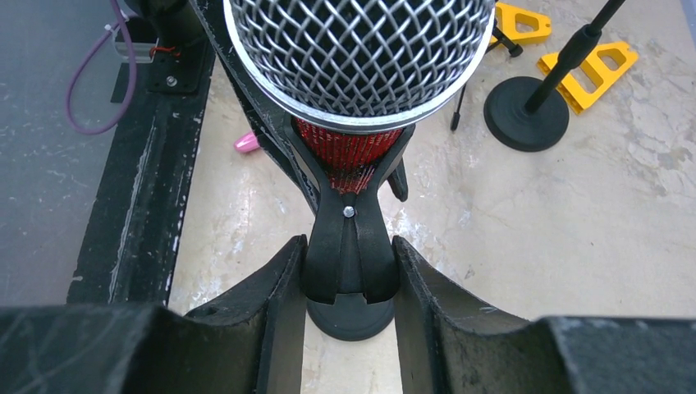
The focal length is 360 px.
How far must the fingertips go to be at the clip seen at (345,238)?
2.5 cm
